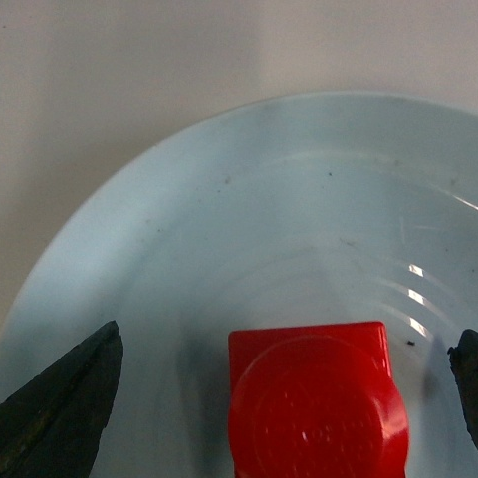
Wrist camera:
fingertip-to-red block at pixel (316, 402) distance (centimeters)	3.4
